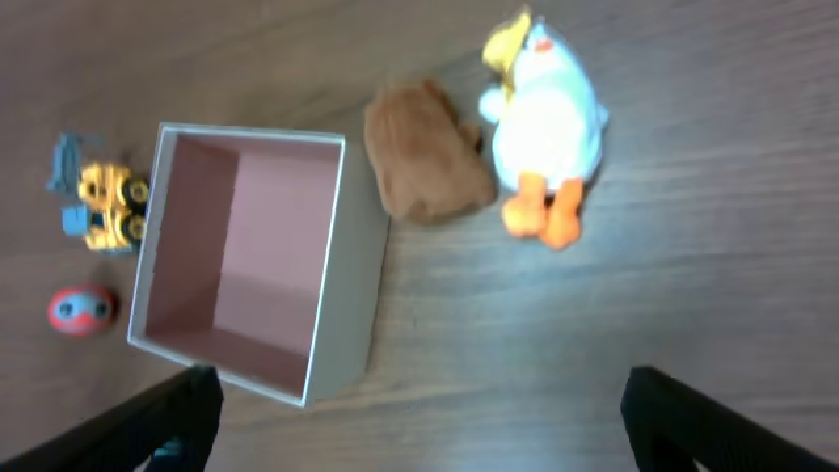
(1) Okay, so there's the container at (266, 240). Is the duck closer to the camera than that, or farther?
Solution: closer
(2) Which vertical direction in the frame gets the container at (266, 240) over to the duck?
Solution: up
(3) Is moving the gripper left a move toward the duck?
Solution: no
(4) With the duck as the reference, is the container at (266, 240) to its left or right in the image?
Solution: left
